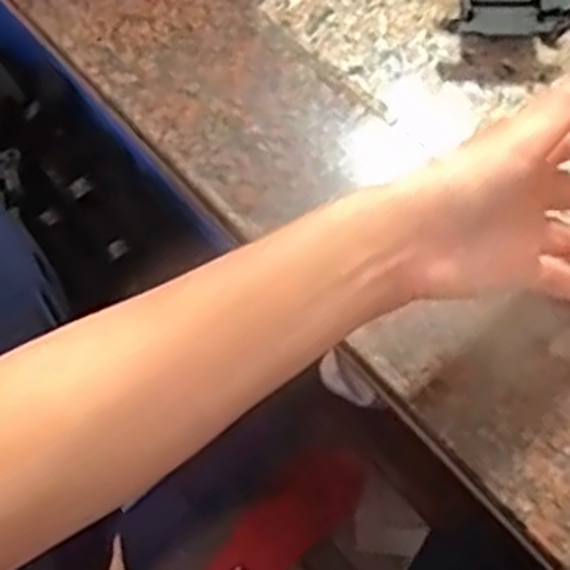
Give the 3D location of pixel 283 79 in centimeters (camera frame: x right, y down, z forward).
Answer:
(-0.1, -13.0, 57.0)

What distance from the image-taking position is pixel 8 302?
1.420ft

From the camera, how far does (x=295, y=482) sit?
42.08 inches

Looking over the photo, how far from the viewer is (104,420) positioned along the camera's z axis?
1.143 feet

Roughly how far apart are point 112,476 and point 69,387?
0.135 ft

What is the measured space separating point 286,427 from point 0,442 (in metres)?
0.740

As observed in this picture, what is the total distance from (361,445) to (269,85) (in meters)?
0.595

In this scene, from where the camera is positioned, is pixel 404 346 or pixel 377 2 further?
pixel 377 2

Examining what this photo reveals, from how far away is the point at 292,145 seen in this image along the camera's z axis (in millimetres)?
548

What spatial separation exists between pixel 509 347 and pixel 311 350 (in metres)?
0.153

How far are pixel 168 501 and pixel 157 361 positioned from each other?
0.735 m

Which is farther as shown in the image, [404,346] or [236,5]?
[236,5]

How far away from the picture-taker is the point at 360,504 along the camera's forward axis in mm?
1076

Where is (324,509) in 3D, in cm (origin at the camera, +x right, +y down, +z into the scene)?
(4.6, 25.7, 107.4)

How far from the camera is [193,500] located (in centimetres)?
106.0

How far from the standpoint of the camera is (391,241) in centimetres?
38.1

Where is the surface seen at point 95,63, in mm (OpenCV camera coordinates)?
(-122, -143, 585)

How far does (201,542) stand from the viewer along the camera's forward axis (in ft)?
3.491

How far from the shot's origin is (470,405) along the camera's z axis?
480 mm

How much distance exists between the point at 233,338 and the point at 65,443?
7.4cm
